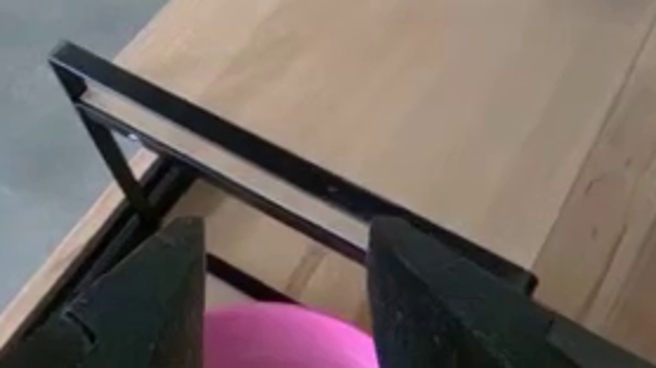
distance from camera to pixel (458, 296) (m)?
0.083 m.
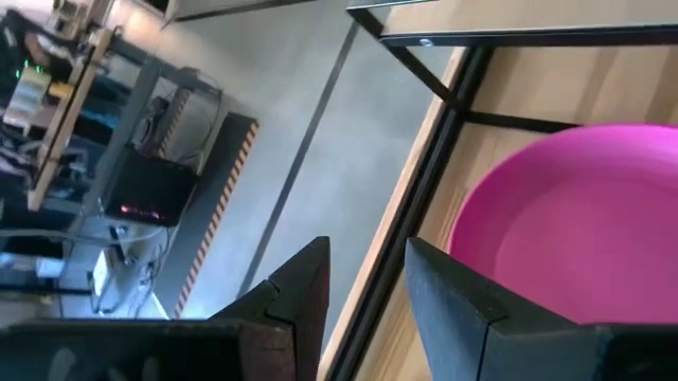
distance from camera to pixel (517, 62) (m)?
0.308 m.
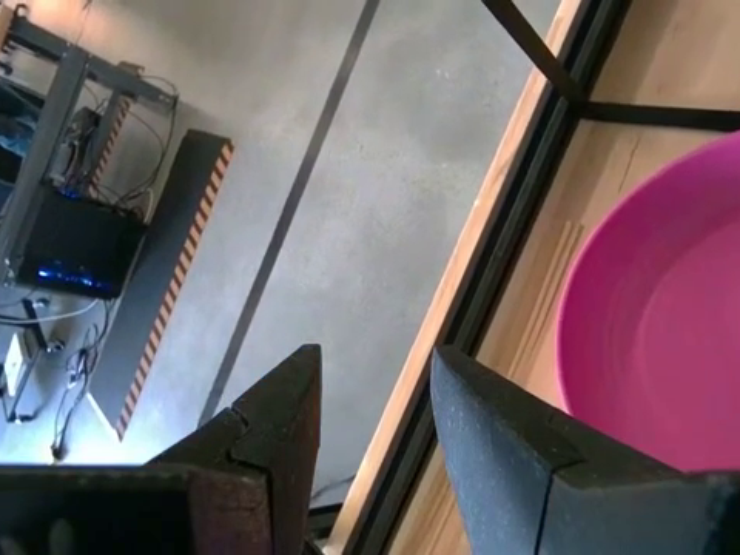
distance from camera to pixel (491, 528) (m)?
0.077 m.
